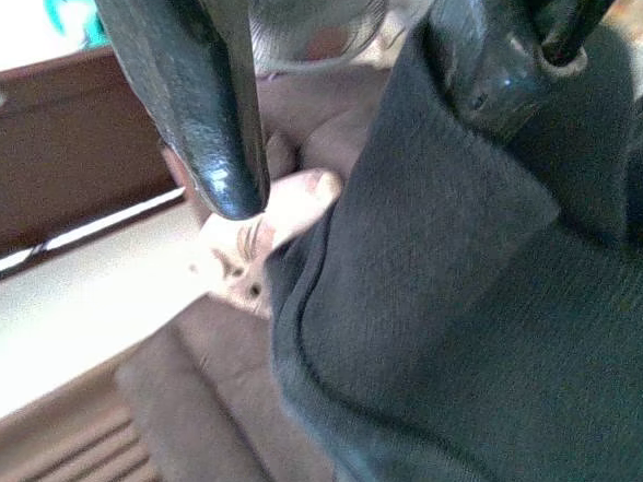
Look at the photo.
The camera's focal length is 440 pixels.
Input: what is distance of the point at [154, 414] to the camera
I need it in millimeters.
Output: 952 mm.
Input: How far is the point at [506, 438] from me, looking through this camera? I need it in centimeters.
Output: 8.4 cm.
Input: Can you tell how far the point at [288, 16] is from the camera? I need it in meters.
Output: 0.609 m.
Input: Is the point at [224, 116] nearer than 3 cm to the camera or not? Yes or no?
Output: No.
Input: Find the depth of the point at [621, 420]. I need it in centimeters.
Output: 8.0 cm.
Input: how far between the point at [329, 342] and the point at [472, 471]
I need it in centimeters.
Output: 3.9 cm.
